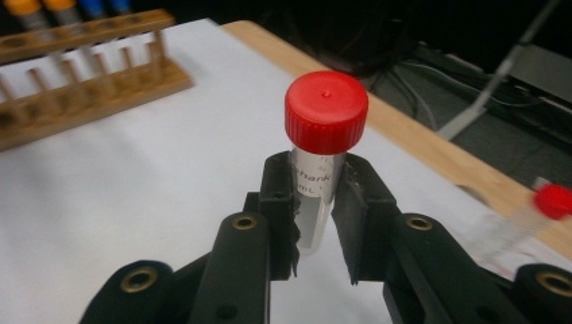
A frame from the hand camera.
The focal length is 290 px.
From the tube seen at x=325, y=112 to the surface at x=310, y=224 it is 1.9 in.
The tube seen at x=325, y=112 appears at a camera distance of 2.8 in.
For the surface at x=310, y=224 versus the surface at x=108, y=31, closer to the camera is the surface at x=310, y=224.
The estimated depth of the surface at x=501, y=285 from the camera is 2.5 in.
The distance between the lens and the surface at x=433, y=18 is 71.4 in.
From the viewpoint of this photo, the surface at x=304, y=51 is 63.3 in away.
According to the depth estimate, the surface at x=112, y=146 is 13.1 in from the camera.
